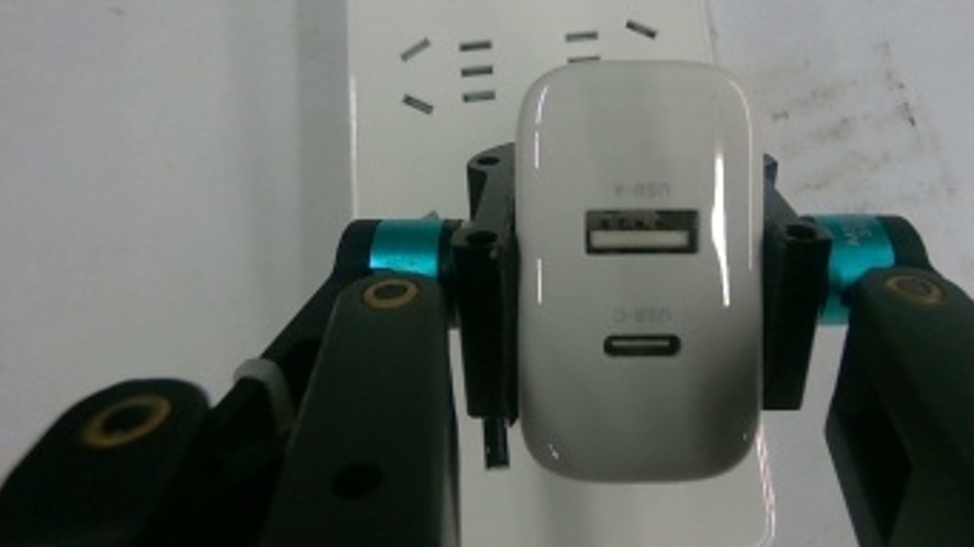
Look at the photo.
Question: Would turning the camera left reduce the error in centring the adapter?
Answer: no

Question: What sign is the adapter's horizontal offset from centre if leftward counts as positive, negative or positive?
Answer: negative

